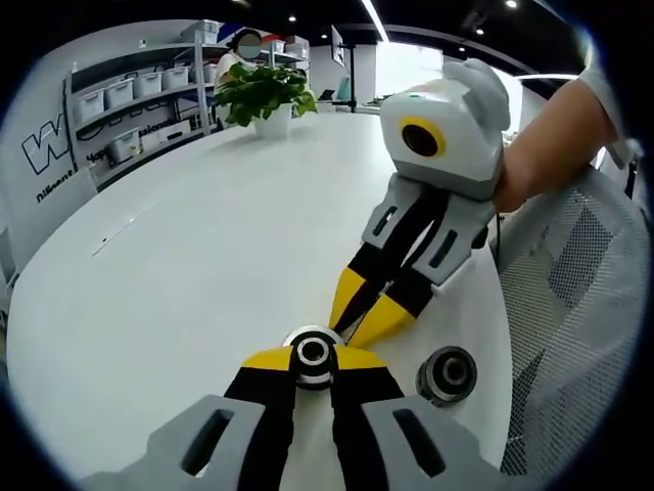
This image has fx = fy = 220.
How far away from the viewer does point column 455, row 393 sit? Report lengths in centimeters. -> I'd say 9.4 cm.
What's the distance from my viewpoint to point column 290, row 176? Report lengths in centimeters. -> It's roughly 38.2 cm from the lens.
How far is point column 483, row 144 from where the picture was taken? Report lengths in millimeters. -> About 70 mm.
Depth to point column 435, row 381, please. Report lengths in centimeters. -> Roughly 10.3 cm from the viewpoint.
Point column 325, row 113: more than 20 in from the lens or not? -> Yep
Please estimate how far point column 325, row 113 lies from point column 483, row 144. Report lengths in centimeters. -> Looks like 174.1 cm.
